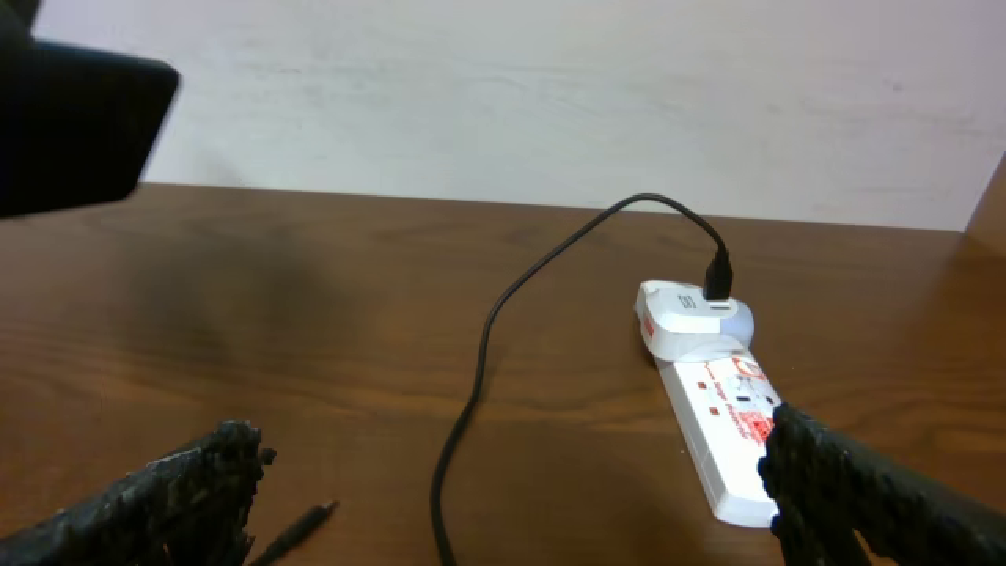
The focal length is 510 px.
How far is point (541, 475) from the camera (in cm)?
28.3
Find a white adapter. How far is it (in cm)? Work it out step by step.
Pixel: (697, 330)
Opposite edges: (676, 416), (766, 379)
Apparent size = sqrt((766 - 676)^2 + (416 - 379)^2) = 97 px
Real size: about 6.1 cm
Distance from the camera = focal length * real size / apparent size = 510 * 6.1 / 97 = 32.1 cm
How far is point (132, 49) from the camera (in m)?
0.547
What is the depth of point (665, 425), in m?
0.319
